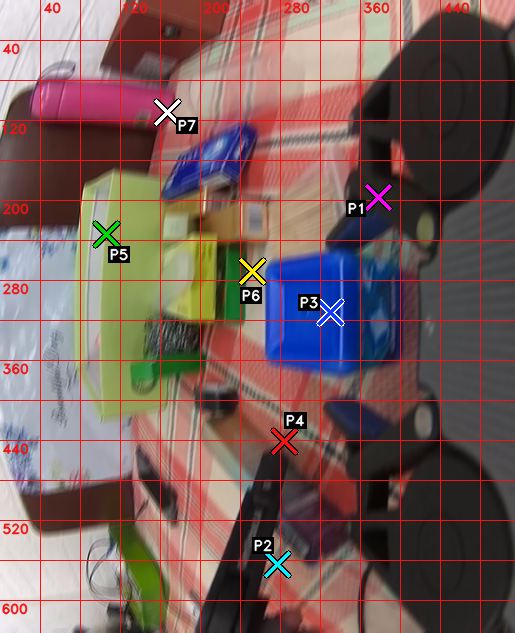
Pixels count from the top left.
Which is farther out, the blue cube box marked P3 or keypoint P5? Keypoint P5 is further away.
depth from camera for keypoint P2 24.4 centimetres, roughly.
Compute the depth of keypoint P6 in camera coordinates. Close to 26.7 centimetres.
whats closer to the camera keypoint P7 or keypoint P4 Keypoint P4, by the look of it.
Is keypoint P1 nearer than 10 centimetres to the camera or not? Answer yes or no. Yes.
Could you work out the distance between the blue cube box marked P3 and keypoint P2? Somewhere around 26.7 centimetres.
